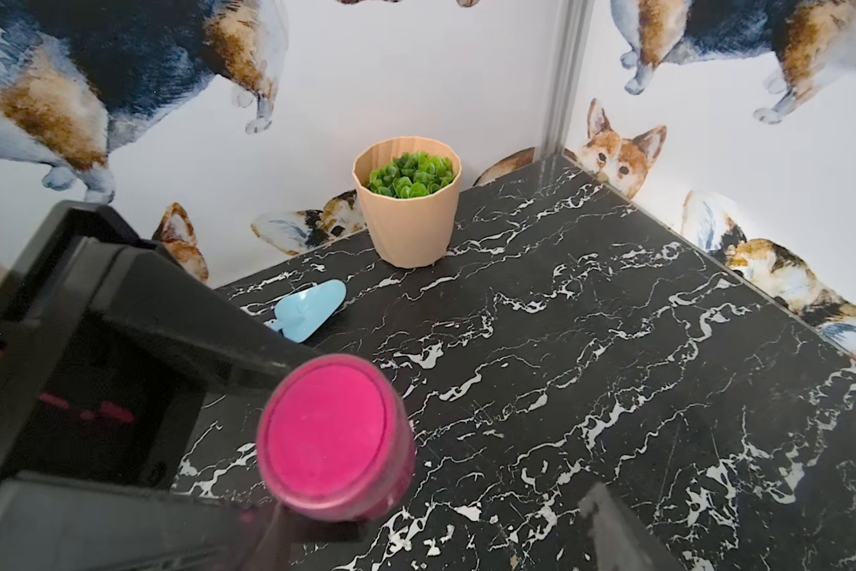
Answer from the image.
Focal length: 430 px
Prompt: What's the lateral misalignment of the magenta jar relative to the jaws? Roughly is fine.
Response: For the fingers to line up with the magenta jar, the hand should shift 24 mm left.

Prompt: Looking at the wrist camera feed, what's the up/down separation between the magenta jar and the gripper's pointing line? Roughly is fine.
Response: Looking through the wrist camera, the vertical separation between the gripper's forward line and the magenta jar is 16 mm up.

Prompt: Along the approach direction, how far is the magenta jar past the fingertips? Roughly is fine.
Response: The approach depth from the fingertips to the magenta jar is about 6 mm.

